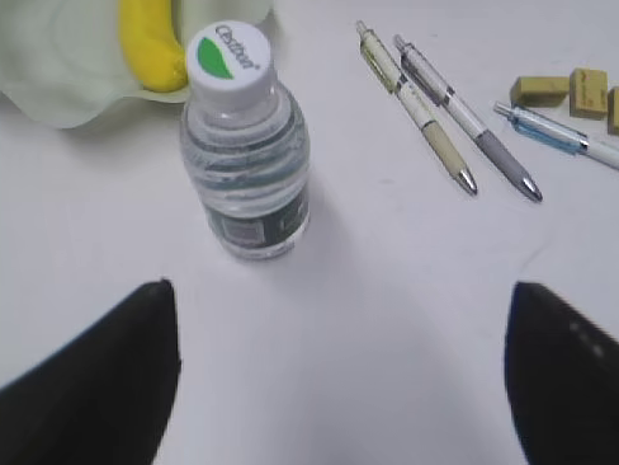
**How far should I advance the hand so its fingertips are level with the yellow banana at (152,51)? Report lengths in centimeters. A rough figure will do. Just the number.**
27

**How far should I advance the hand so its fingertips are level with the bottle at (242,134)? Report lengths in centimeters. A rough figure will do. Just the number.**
13

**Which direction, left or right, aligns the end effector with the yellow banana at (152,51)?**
left

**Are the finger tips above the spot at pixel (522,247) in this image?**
no

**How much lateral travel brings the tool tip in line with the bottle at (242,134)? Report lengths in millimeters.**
left: 36

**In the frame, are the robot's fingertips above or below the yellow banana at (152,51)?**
below

